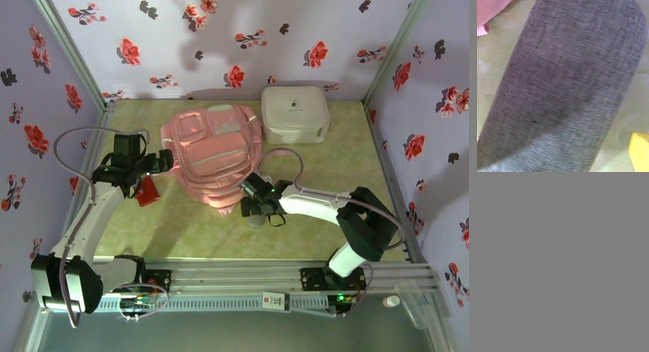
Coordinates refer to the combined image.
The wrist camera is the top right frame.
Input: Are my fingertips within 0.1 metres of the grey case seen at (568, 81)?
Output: yes
